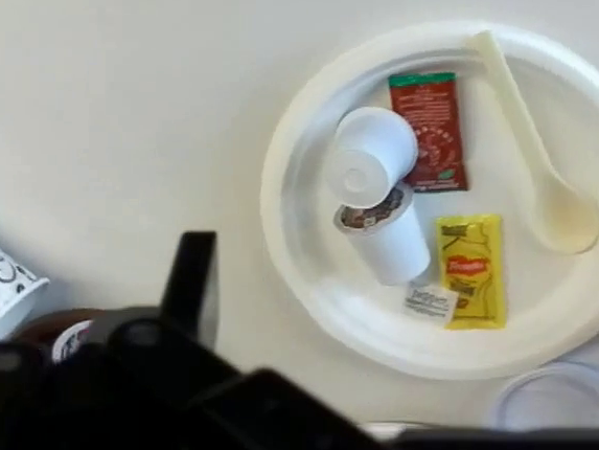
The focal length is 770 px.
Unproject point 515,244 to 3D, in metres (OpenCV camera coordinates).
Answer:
(0.130, 0.011, 0.466)

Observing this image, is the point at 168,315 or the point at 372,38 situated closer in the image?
the point at 168,315

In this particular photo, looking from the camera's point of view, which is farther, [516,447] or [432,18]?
[432,18]

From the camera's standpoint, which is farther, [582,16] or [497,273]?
[497,273]

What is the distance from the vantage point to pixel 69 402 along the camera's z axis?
4.36 inches

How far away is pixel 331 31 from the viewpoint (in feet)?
1.428

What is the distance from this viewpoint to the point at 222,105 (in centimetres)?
46.4

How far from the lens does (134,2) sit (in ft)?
1.462

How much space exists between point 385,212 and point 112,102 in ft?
0.604

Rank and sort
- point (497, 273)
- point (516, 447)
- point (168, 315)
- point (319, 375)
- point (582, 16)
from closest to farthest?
point (516, 447)
point (168, 315)
point (582, 16)
point (497, 273)
point (319, 375)

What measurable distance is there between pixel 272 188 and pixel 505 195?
138 millimetres

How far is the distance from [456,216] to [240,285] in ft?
0.492

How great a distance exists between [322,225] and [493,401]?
0.539ft

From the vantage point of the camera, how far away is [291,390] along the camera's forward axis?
0.315 feet

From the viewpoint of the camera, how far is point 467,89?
432mm

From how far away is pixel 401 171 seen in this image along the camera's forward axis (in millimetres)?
432

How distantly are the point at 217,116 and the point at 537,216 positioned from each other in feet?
0.657

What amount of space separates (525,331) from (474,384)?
0.057 meters

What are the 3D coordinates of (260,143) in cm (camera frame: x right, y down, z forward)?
(-2.4, -5.0, 47.1)

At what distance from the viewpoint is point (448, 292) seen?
0.483 m

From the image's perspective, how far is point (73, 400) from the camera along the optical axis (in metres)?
0.111

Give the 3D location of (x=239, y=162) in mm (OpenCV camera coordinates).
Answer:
(-37, -39, 478)

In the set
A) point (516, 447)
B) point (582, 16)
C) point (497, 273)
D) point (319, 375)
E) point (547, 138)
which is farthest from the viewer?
point (319, 375)
